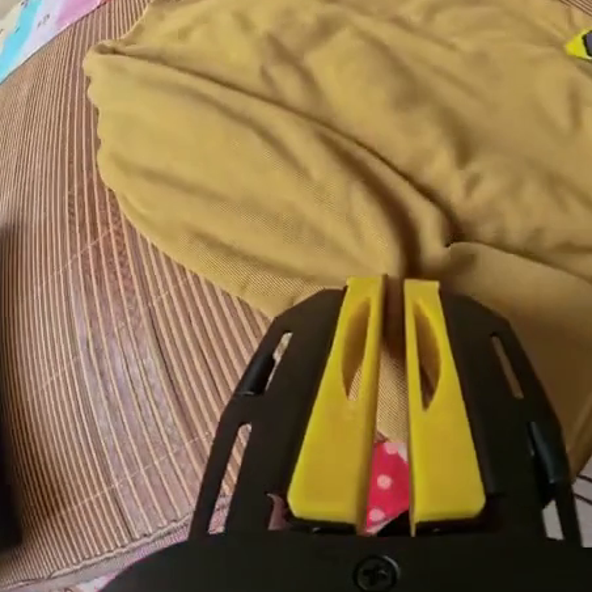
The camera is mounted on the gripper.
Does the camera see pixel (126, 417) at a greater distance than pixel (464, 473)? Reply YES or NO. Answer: YES.
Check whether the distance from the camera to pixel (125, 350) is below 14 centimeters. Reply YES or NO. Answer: NO.
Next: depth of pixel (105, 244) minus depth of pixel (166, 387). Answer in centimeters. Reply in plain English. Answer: Pixel (105, 244) sits 5.4 centimeters further back.
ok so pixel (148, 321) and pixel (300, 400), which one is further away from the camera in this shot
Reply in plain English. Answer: Farther: pixel (148, 321)
